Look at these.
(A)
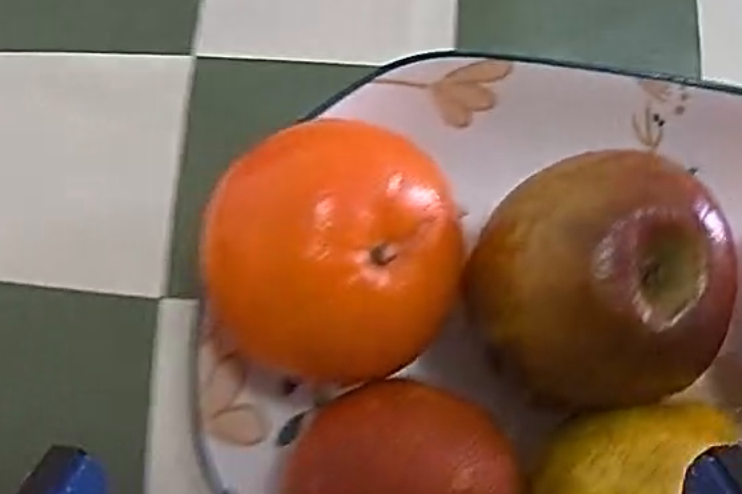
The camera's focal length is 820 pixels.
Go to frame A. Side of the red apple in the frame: right.
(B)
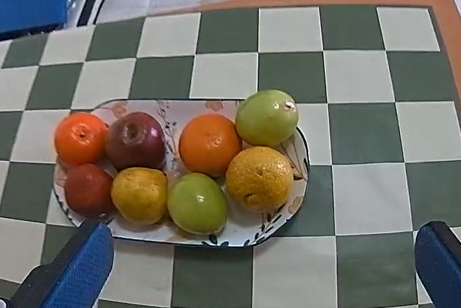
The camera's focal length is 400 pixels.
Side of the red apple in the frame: left.
